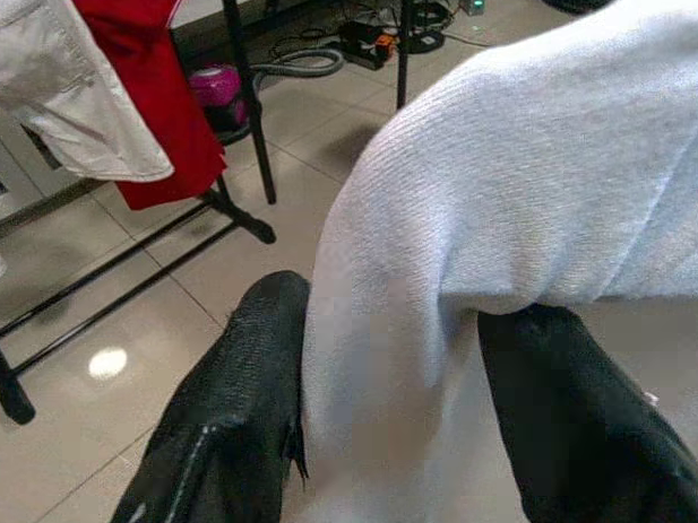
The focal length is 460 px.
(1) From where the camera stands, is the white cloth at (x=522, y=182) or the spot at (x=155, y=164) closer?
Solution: The white cloth at (x=522, y=182) is nearer.
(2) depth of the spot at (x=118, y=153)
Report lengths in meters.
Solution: Depth: 0.842 metres.
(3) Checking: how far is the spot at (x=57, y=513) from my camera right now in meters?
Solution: That's 0.800 metres.
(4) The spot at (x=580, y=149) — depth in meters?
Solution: Looks like 0.062 metres.
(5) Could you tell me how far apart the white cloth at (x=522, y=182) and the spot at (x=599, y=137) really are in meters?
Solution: ~0.012 metres
